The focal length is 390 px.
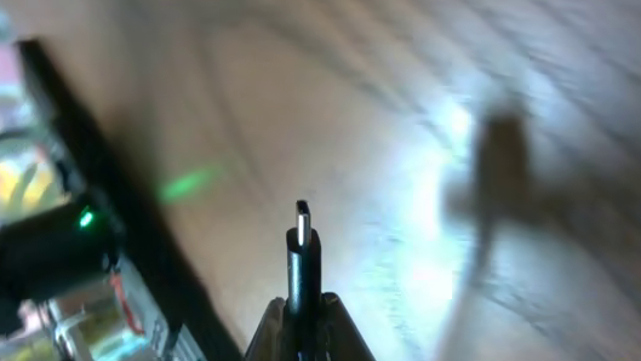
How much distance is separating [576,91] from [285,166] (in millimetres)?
94

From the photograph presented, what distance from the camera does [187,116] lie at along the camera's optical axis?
0.633ft

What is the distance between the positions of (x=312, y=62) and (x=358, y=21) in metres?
0.021

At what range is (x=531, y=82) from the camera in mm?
82

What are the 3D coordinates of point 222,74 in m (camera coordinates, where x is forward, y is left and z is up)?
(0.160, 0.041, 0.044)

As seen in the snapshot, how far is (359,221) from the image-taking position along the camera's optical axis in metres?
0.129

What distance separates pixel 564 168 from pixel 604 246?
17 millimetres

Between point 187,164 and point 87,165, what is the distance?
12.0 cm

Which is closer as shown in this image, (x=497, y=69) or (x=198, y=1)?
(x=497, y=69)

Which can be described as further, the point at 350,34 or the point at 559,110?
the point at 350,34

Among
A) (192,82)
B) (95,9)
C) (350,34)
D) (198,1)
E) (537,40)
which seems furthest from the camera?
(95,9)

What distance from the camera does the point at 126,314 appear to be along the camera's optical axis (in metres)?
0.303

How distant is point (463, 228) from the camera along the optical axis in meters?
0.103

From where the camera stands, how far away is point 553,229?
8.8cm

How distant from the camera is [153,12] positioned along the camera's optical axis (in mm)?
186

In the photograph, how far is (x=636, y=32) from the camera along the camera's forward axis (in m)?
0.069

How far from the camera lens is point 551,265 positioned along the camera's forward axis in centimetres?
9.1

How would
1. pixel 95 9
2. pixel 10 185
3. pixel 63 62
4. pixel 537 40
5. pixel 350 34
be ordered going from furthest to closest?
pixel 10 185 > pixel 63 62 > pixel 95 9 > pixel 350 34 > pixel 537 40

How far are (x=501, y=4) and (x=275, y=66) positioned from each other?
74 millimetres

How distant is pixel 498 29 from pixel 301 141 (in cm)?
7.1

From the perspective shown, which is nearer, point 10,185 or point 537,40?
point 537,40

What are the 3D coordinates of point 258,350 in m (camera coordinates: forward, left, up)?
(0.071, 0.011, -0.031)

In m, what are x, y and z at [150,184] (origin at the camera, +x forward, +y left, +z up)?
(0.256, 0.114, -0.003)
